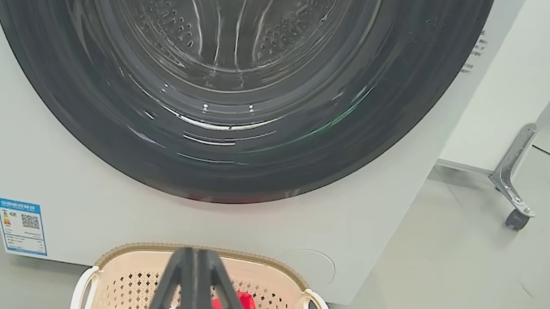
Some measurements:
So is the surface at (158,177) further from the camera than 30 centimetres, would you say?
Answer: Yes
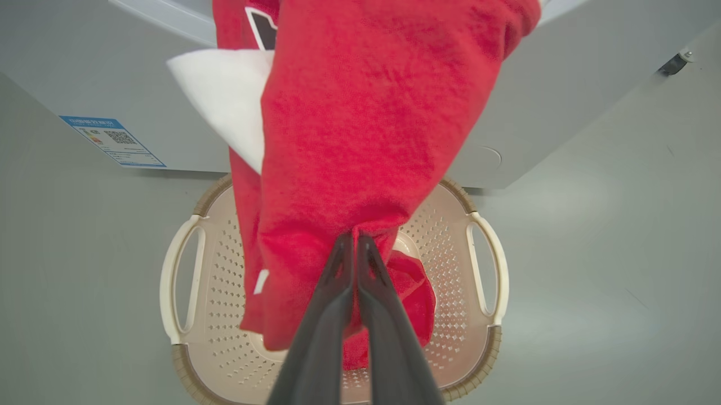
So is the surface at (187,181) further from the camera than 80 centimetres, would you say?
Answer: No
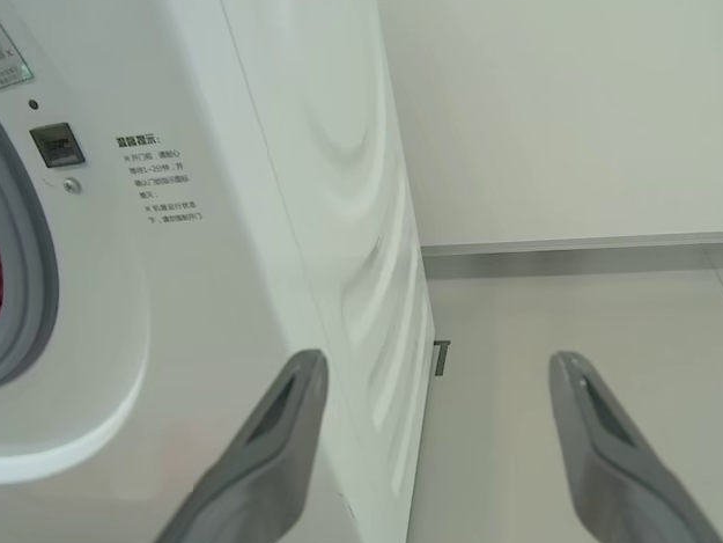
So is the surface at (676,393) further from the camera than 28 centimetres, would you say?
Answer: Yes
